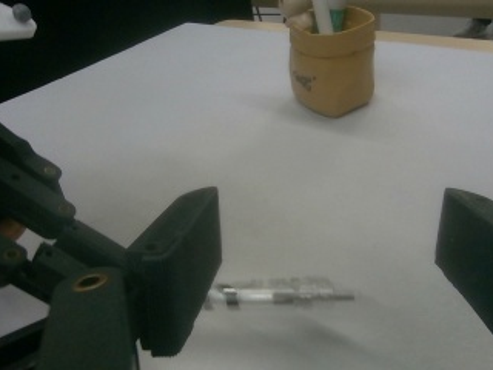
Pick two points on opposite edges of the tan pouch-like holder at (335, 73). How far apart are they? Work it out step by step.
Real size ≈ 7.5 cm
Edge pixels: (290, 61), (373, 61)
Apparent size = 373 - 290 = 83 px
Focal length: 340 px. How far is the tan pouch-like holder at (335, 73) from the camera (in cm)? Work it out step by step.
Distance from the camera = focal length × real size / apparent size = 340 × 7.5 / 83 = 30.7 cm
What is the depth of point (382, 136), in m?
0.28
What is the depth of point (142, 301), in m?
0.07
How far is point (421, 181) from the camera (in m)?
0.24
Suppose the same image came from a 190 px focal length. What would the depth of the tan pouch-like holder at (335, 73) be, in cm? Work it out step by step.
Distance from the camera = focal length × real size / apparent size = 190 × 7.5 / 83 = 17.2 cm
